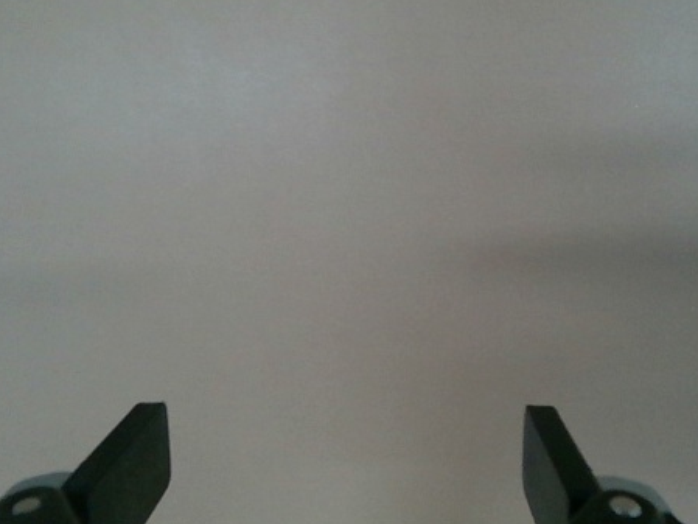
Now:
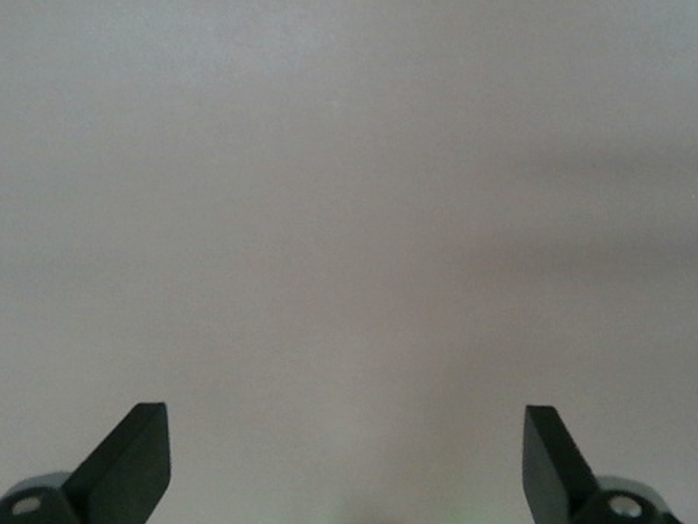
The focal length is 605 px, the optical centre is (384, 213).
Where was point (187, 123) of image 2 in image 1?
[168, 242]
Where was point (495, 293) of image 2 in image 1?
[491, 408]
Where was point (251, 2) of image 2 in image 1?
[232, 120]
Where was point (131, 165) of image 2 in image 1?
[111, 285]
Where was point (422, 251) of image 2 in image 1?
[414, 367]
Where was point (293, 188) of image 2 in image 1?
[279, 306]
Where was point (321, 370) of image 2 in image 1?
[312, 491]
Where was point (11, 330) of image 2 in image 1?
out of view
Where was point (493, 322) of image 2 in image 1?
[491, 438]
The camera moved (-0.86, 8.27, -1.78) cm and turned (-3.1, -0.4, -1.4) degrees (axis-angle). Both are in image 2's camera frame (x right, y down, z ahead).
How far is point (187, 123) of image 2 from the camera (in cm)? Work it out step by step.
Same point in image 1: (168, 242)
Lens distortion: small
With the camera's turn undone = (168, 242) rotated by (3.1, 0.4, 1.4) degrees = (173, 204)
Parallax in y = 204 - 123 = 81 px
Pixels from centre = 204 - 213 = -9 px
Depth = (focal length * move down - pixels from centre * move ahead) / parallax = (605 * 8.27 - (-9) * (-1.78)) / 81 = (5003.35 - 16.02) / 81 = 4987.33 / 81 = 61.6 cm
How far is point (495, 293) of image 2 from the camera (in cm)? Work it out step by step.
Same point in image 1: (491, 408)
Lens distortion: small
With the camera's turn undone = (491, 408) rotated by (3.1, 0.4, 1.4) degrees = (489, 375)
Parallax in y = 375 - 293 = 82 px
Pixels from centre = 375 - 213 = 162 px
Depth = (focal length * move down - pixels from centre * move ahead) / parallax = (605 * 8.27 - 162 * (-1.78)) / 82 = (5003.35 - (-288.36)) / 82 = 5291.71 / 82 = 64.5 cm
